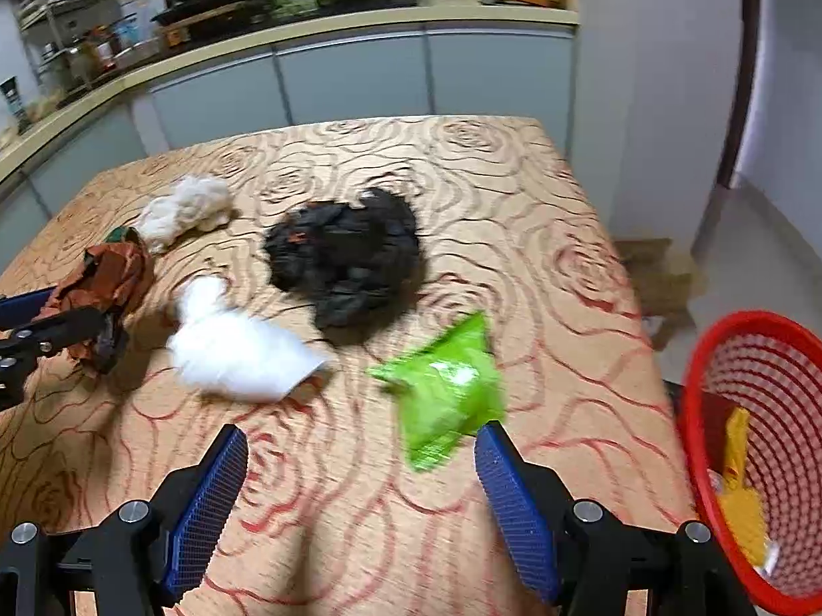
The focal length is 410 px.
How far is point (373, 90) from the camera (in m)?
0.89
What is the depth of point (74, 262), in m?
0.34
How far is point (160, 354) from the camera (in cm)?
23.4
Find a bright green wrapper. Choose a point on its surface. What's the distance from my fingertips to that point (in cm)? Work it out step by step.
Where the fingertips would meet: at (365, 441), depth: about 12.9 cm
Bright green wrapper: at (444, 385), depth: about 16.5 cm
Ahead = object depth - fingertip depth = 16.5 - 12.9 = 3.6 cm
Right of the fingertips: about 3.3 cm
Down from the fingertips: about -1.3 cm
Total distance = sqrt(ahead^2 + right^2 + down^2) = sqrt(3.6^2 + 3.3^2 + (-1.3)^2) = 5.1 cm
